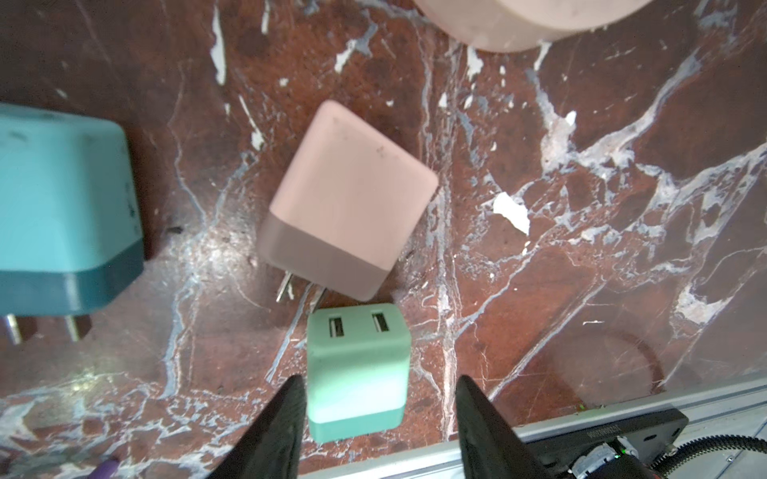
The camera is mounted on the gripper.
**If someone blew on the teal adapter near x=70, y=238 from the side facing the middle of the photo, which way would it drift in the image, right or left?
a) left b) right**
a

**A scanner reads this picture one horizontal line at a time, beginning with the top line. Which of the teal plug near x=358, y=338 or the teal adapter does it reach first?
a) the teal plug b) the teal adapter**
b

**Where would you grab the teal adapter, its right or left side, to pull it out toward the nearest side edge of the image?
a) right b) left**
b

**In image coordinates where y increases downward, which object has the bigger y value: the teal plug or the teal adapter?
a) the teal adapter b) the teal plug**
b

